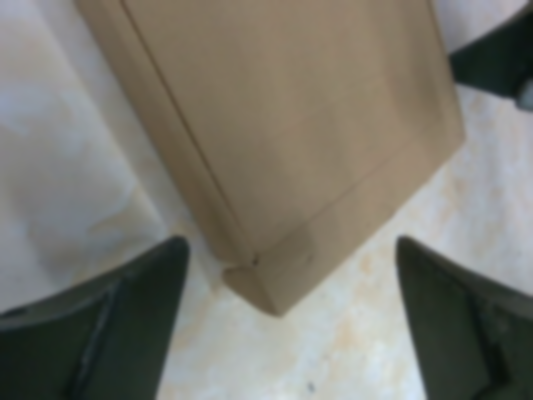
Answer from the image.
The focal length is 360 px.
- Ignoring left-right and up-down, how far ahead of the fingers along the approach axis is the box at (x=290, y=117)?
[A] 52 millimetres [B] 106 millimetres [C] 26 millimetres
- [A]
